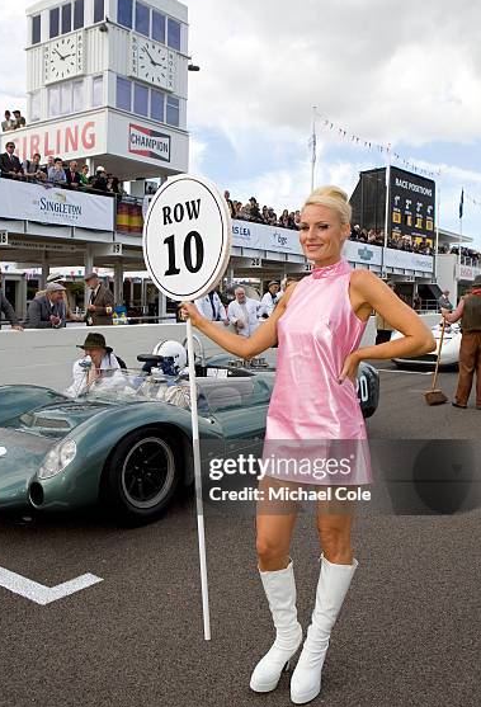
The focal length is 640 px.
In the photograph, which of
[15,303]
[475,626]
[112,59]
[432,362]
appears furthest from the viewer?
[15,303]

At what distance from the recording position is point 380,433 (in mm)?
6369

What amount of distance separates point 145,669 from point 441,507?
2.45 meters

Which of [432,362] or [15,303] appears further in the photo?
[15,303]

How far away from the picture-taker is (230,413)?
4.52m

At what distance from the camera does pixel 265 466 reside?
2180mm

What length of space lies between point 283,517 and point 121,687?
2.74 feet

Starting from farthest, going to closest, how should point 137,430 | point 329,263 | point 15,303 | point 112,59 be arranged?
point 15,303, point 112,59, point 137,430, point 329,263

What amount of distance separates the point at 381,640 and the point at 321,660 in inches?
19.0

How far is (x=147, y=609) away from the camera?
2797 mm

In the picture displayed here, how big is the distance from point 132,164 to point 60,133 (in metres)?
2.68

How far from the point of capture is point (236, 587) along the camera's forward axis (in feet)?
9.80

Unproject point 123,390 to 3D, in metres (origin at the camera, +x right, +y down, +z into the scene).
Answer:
(-0.84, 0.27, 4.62)

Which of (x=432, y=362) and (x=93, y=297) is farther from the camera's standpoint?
(x=432, y=362)

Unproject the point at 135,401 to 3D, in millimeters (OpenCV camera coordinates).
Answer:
(-713, 326, 4333)

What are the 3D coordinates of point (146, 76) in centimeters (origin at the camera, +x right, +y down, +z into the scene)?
(-336, -991, 2282)

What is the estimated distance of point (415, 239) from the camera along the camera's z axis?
3827 cm

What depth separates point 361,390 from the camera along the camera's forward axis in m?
5.92

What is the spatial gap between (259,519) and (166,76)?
78.6ft

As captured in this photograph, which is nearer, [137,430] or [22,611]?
[22,611]

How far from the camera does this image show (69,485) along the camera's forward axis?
133 inches

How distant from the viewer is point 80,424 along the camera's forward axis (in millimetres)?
3684

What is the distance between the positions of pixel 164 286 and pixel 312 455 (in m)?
1.04
